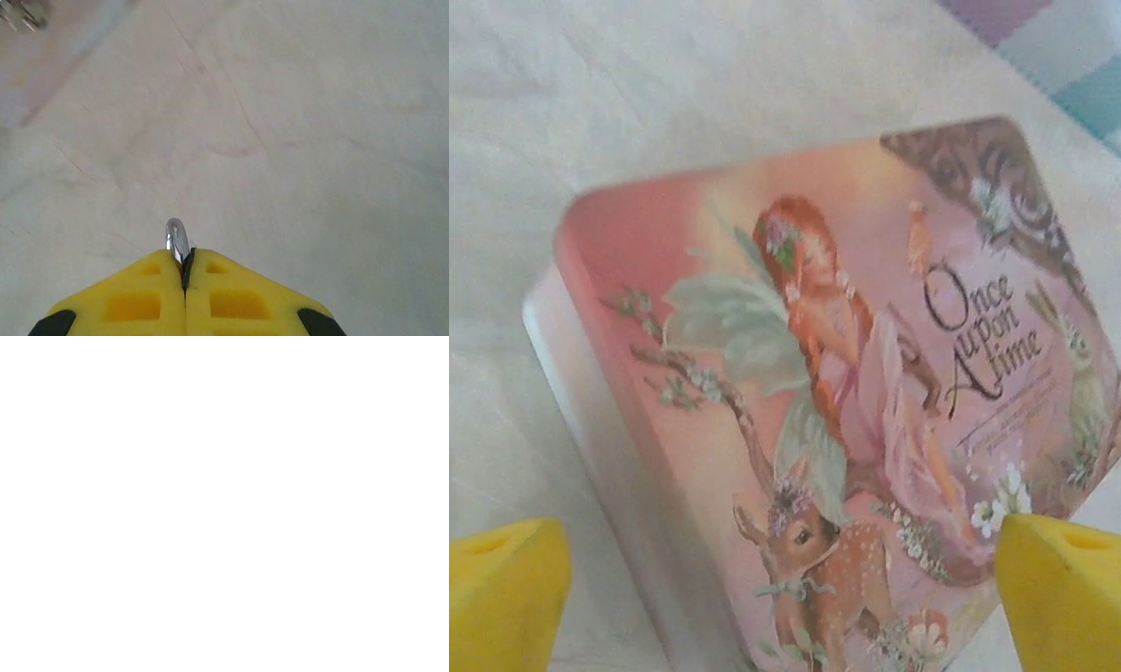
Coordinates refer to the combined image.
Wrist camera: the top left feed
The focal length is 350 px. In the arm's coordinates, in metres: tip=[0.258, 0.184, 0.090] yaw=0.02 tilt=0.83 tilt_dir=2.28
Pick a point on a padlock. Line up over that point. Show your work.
Padlock: pixel (176, 239)
Going straight down, the gripper lands at: (289, 236)
Gap right in the image: about -0.002 m
Gap up in the image: about 0.008 m
Image right, in the arm's axes = (cos(yaw), sin(yaw)) = (cos(0.02), sin(0.02)) = (1.000, 0.020)
Image up, in the arm's axes = (-sin(yaw), cos(yaw)) = (-0.020, 1.000)
Move = gap right * image right + gap up * image up = -0.002 * (1.000, 0.020) + 0.008 * (-0.020, 1.000) = (-0.002, 0.008) m
Goal = tip + move = (0.258, 0.184) + (-0.002, 0.008) = (0.256, 0.192) m
Length of the move = sqrt((-0.002)^2 + 0.008^2) = 0.008 m
Lined up to begin with (within 0.02 m)? 0.008 < 0.02, so yes
